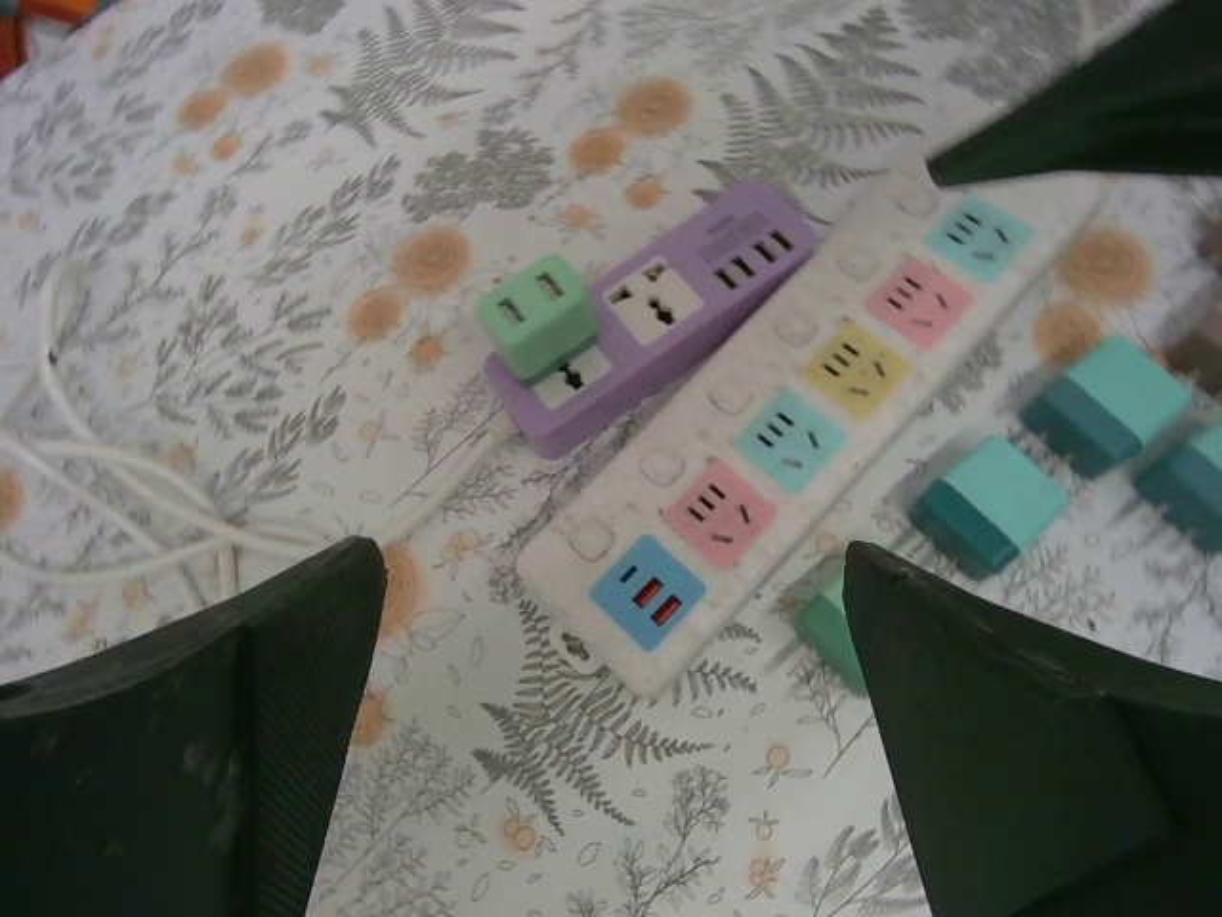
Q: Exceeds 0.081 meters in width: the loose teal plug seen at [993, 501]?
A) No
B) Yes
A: A) No
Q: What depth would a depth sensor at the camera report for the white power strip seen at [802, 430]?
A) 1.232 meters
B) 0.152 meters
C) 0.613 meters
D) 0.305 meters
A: D) 0.305 meters
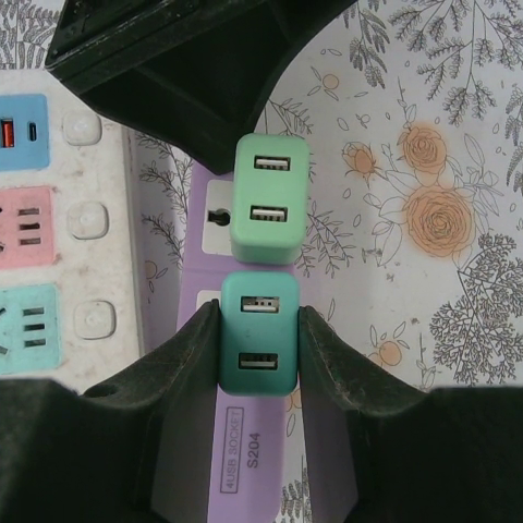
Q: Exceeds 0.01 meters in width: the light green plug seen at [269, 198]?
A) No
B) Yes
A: B) Yes
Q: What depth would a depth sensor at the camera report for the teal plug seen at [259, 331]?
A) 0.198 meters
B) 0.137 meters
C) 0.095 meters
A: B) 0.137 meters
